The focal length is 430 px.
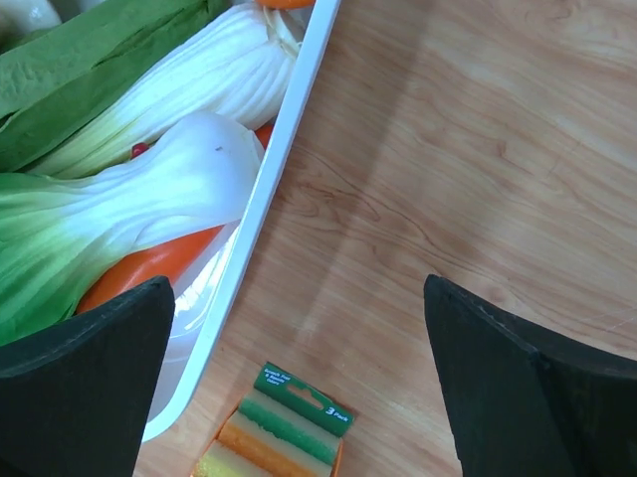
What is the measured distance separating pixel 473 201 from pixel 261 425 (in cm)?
18.6

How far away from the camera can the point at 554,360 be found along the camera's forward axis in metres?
0.078

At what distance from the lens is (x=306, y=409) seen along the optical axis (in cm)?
27.9

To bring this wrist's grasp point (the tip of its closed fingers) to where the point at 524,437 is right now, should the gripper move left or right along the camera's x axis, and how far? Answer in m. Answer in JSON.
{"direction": "right", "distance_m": 0.053}

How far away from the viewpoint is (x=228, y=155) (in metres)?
0.189

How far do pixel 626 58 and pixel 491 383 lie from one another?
0.213 m

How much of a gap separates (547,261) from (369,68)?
14.9 cm

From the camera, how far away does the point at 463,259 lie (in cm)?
25.3

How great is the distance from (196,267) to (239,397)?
3.93 inches

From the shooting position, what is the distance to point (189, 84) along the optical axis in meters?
0.221

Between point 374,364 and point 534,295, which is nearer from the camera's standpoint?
point 534,295

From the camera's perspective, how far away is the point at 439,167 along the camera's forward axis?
0.248m

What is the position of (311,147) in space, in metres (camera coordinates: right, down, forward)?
(-0.005, -0.055, 0.260)

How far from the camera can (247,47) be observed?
8.18 inches

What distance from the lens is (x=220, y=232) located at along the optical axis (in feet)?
0.837

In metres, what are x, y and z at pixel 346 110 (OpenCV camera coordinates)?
(0.016, -0.076, 0.253)

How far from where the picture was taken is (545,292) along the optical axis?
9.72 inches

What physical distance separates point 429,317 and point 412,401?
0.148 m

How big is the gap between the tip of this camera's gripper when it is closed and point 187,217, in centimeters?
7.7

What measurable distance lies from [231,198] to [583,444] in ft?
0.522

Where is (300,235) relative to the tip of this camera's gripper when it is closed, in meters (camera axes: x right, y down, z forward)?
(0.001, -0.019, 0.120)

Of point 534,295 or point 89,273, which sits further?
point 534,295

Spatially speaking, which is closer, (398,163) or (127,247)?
(127,247)

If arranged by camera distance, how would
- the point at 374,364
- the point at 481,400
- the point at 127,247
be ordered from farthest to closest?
1. the point at 374,364
2. the point at 127,247
3. the point at 481,400

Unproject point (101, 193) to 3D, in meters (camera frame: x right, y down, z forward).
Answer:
(-0.106, -0.022, 0.202)

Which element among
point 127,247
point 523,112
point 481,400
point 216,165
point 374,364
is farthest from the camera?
point 374,364

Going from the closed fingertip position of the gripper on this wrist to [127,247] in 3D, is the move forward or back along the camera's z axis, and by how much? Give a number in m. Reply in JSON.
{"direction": "forward", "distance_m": 0.064}
